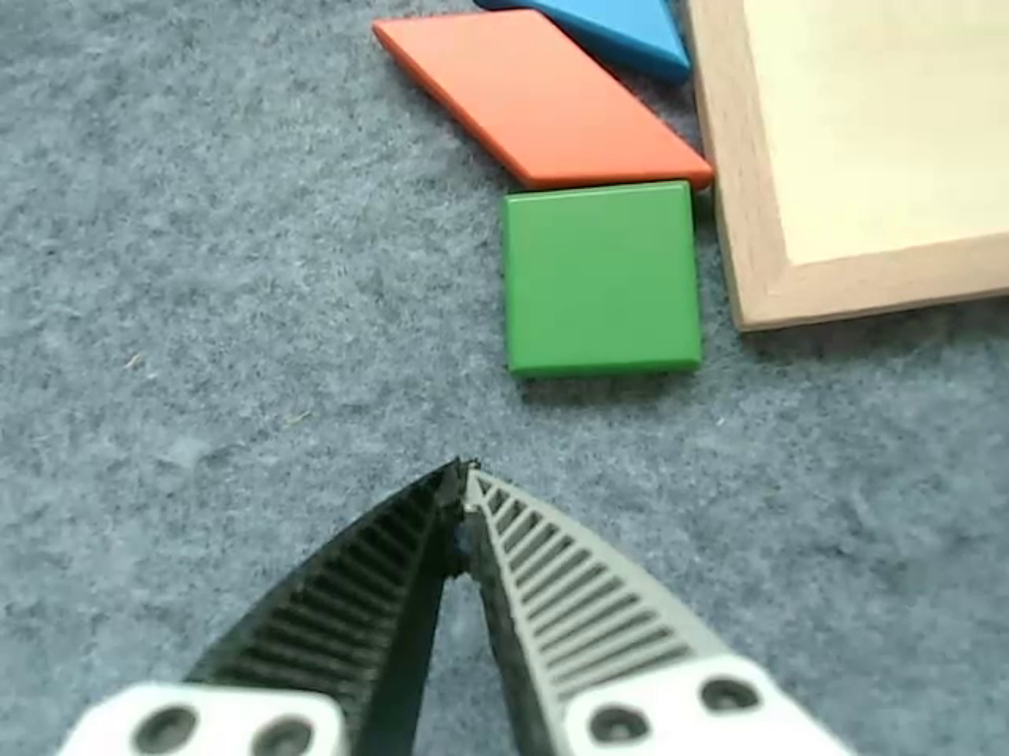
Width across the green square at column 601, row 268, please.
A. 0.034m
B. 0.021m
A.
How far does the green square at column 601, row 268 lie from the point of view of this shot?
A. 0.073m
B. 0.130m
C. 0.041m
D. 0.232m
B.
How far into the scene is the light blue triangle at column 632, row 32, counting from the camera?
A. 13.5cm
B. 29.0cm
A.
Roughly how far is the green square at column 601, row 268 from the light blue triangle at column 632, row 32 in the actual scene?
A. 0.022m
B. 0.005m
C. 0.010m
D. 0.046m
D.
